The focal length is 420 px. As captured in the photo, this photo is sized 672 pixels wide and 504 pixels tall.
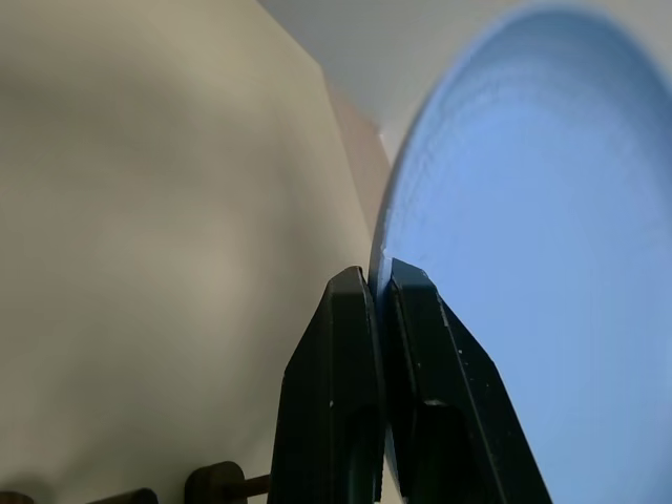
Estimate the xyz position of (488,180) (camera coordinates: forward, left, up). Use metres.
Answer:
(0.132, -0.051, 0.023)

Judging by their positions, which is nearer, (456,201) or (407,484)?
(407,484)

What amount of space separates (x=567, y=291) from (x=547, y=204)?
0.109 ft

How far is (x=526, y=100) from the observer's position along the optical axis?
13.7 centimetres

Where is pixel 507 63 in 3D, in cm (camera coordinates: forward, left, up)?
(12.8, -5.5, 5.9)

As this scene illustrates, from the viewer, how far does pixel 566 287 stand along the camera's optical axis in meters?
0.15

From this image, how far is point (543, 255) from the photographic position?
0.477 ft

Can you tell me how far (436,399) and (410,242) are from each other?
0.06 metres

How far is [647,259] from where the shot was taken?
0.575ft

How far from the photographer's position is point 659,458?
16.0 cm

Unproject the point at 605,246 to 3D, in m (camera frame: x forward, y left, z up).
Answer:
(0.164, -0.110, 0.002)

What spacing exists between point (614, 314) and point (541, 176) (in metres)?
0.07

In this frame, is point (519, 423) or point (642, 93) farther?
point (642, 93)

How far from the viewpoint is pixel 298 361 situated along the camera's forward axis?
68 millimetres

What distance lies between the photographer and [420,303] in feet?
0.25

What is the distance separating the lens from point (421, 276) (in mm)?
82

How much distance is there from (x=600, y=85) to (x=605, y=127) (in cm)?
1.7

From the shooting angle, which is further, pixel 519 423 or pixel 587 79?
pixel 587 79

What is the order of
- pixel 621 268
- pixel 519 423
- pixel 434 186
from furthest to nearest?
pixel 621 268 → pixel 434 186 → pixel 519 423

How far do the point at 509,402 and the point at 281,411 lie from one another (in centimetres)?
3.5

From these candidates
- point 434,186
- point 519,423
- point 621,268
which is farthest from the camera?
point 621,268

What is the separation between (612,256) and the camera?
0.545ft
